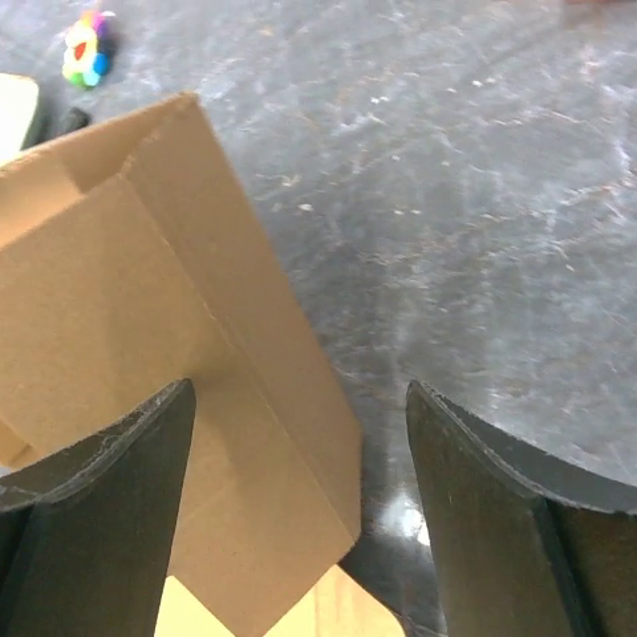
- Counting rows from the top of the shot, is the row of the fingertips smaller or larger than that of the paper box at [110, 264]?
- The row number is larger for the fingertips.
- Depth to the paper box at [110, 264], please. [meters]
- The paper box at [110, 264] sits about 0.134 m away.
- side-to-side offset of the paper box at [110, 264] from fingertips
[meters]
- From here, 0.049 m to the left.
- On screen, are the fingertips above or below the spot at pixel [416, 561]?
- In the camera image, the fingertips are above the spot at pixel [416, 561].
